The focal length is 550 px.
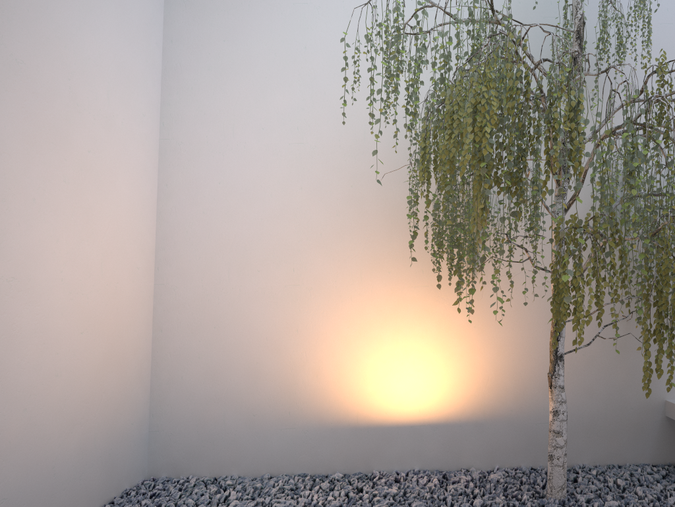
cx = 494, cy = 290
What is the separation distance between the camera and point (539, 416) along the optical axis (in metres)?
3.55

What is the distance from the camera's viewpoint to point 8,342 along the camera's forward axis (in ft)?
7.23

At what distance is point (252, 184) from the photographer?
3.40m

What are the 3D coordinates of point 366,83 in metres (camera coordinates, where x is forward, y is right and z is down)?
(3.49, -0.82, -1.30)

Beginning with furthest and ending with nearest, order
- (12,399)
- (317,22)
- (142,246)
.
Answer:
(317,22), (142,246), (12,399)

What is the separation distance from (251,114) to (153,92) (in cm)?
54

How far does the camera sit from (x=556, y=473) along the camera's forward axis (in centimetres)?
295

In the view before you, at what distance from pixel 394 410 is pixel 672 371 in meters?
1.90

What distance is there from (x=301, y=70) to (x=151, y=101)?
2.86 ft

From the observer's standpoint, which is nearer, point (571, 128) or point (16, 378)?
point (571, 128)

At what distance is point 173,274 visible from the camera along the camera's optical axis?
3.34 meters

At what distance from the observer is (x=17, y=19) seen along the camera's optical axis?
7.26 ft

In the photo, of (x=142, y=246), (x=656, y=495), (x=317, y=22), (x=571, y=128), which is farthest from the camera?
(x=317, y=22)

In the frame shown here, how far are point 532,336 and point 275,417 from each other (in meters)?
1.65

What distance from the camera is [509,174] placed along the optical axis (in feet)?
7.10

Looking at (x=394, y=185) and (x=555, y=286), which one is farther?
(x=394, y=185)

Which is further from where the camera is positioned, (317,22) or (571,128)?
(317,22)

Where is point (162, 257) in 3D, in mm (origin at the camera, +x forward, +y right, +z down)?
(3338, -1998, -200)

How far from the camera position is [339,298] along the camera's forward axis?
11.3 feet

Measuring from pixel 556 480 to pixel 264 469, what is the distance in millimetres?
1775

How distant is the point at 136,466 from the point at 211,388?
0.56 meters

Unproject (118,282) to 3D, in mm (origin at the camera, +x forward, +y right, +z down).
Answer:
(2962, -2003, -44)

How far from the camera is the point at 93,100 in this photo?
107 inches
